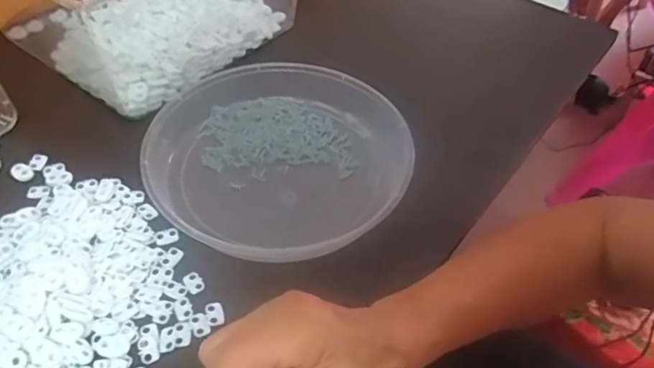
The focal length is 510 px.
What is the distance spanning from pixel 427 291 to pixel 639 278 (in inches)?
6.02

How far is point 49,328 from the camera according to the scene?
35.6 centimetres

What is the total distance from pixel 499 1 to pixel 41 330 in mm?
703

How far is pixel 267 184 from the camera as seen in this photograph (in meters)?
0.468

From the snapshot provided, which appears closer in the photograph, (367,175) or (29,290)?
(29,290)

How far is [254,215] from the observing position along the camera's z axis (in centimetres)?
44.7

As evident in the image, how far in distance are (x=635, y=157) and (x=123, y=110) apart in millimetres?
1176

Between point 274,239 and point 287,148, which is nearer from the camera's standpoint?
point 274,239

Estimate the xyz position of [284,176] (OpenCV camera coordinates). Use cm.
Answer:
(-4.0, -0.7, 47.7)

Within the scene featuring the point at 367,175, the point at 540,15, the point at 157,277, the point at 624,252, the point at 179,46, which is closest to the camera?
the point at 624,252

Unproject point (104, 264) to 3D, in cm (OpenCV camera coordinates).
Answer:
(-17.2, 6.3, 39.7)

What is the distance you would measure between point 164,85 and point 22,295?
0.247m

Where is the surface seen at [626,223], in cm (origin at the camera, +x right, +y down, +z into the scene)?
(20.2, 2.7, 34.6)

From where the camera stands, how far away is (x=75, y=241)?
16.08 inches

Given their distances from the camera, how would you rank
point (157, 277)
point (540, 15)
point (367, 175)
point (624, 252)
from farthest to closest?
point (540, 15)
point (367, 175)
point (157, 277)
point (624, 252)

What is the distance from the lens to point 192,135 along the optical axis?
0.500 m

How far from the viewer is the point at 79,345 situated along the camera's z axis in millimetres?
356

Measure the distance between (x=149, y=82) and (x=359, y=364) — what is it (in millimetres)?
383

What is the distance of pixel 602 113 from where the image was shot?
177.1 centimetres

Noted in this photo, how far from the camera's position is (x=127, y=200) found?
45.0 centimetres

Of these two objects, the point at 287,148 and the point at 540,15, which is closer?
the point at 287,148

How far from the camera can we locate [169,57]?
0.539 metres
